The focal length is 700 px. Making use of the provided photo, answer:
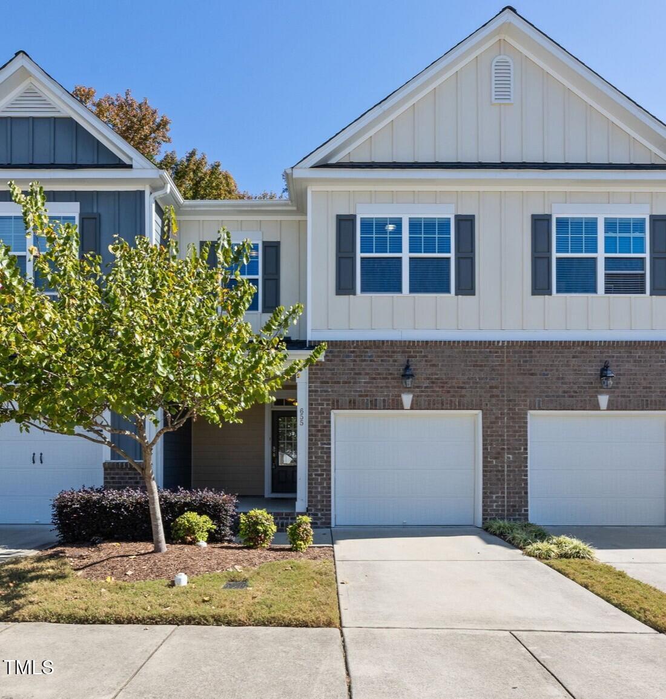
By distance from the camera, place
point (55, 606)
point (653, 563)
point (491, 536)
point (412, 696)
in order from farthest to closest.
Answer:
point (491, 536) → point (653, 563) → point (55, 606) → point (412, 696)

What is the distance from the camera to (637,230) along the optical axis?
12.4 meters

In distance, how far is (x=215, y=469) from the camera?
1572 cm

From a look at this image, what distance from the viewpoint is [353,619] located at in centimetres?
689

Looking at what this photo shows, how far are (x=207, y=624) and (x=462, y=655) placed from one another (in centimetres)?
241

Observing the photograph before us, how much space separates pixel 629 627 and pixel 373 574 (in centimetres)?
310

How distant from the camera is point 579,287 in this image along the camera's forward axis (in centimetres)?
1227

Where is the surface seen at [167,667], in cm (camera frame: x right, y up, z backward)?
(-133, -256, -560)

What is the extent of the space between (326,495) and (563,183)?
685 centimetres

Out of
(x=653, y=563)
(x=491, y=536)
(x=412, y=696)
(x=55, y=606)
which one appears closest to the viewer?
(x=412, y=696)

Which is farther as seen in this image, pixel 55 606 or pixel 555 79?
pixel 555 79

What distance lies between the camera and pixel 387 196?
40.6ft

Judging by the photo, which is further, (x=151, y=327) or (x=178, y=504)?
(x=178, y=504)

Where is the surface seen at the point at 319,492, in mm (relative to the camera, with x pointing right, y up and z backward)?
(-223, -2456, -11953)

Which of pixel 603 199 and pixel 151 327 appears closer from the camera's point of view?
pixel 151 327

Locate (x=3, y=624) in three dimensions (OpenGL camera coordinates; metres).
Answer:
(-3.15, -2.63, -6.66)

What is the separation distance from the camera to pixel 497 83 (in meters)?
12.5

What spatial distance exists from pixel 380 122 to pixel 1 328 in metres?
7.74

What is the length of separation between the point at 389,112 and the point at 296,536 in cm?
750

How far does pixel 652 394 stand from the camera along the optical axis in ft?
40.2

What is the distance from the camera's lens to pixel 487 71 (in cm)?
1255

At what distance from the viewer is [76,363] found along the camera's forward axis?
7746 millimetres

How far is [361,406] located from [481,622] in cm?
564
